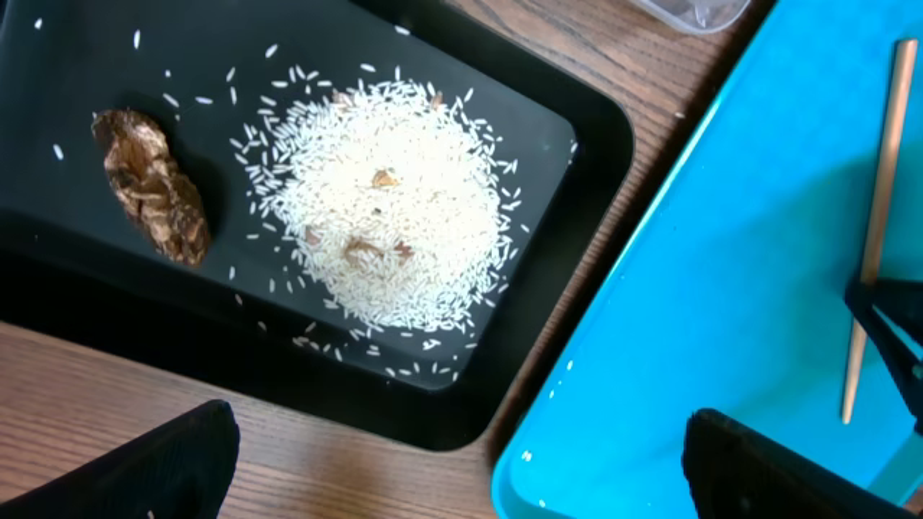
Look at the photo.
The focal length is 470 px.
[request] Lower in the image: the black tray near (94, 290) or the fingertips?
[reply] The fingertips.
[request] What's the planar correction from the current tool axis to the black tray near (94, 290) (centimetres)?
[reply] Left 17.3 centimetres / down 3.6 centimetres.
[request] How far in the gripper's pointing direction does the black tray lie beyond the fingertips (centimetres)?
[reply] 11.9 centimetres.
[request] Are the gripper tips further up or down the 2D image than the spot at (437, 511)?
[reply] Up.
